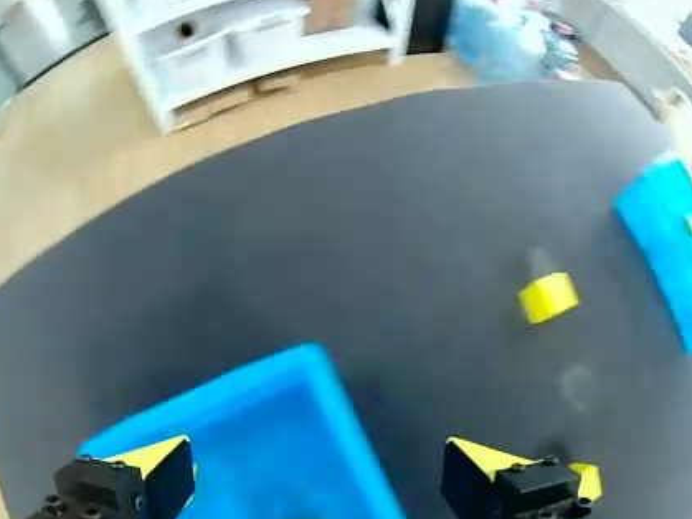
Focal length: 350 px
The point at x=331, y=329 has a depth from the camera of 25.6 cm.
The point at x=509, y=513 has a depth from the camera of 6.2 cm.
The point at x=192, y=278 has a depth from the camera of 26.6 cm.
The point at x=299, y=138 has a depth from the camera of 33.3 cm.
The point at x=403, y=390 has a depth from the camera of 23.9 cm.
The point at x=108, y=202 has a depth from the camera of 116.9 cm.
